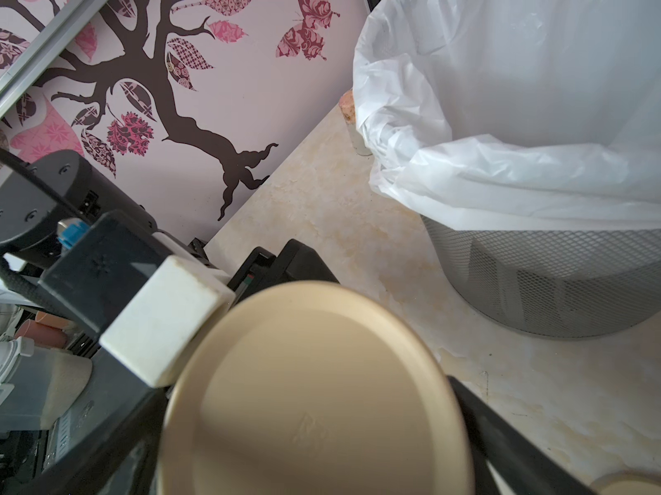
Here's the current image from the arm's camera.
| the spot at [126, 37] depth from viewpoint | 45 centimeters. |
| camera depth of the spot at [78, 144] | 48 centimeters. |
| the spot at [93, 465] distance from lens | 6 centimeters. |
